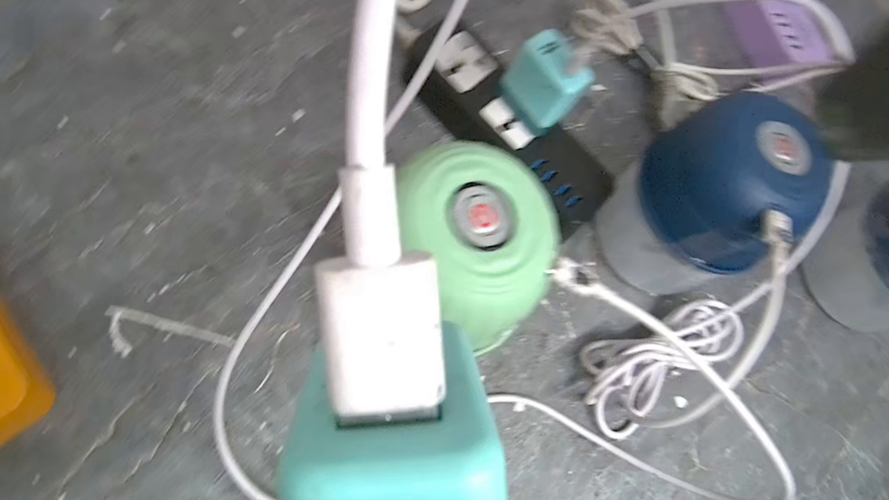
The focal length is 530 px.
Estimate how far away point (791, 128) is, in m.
0.276
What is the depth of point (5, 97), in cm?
29.8
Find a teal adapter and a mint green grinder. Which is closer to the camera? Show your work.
Teal adapter: pixel (394, 493), depth ~ 6.1 cm
Mint green grinder: pixel (473, 202), depth ~ 21.7 cm
Comparison: 6.1 < 21.7
Closer to the camera: teal adapter
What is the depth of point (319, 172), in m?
0.330
